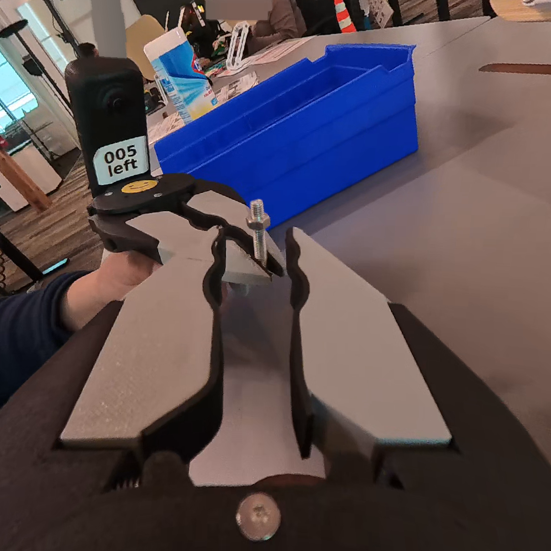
Prompt: How far into the scene is pixel (429, 44), counting from the camera? I need it in mm.
Response: 647

Prompt: Find the distance between pixel (527, 47) and the camera. I need it in mm.
Response: 477

Prompt: Which is nearest the camera out of pixel (361, 383) and pixel (80, 232)?
Response: pixel (361, 383)

Prompt: am i right that pixel (399, 323) is further from camera than pixel (480, 97)
Reply YES or NO.
Response: NO

Prompt: What's the camera's distance to pixel (522, 217)? I need it in mm.
Response: 271

Prompt: Estimate, in the real 3D scene, the distance from pixel (80, 232) to pixel (399, 323). I need it in mm.
Response: 3745

Prompt: How much distance lies between pixel (429, 44) and pixel (361, 383), point to point? I need it in mm.
Response: 759

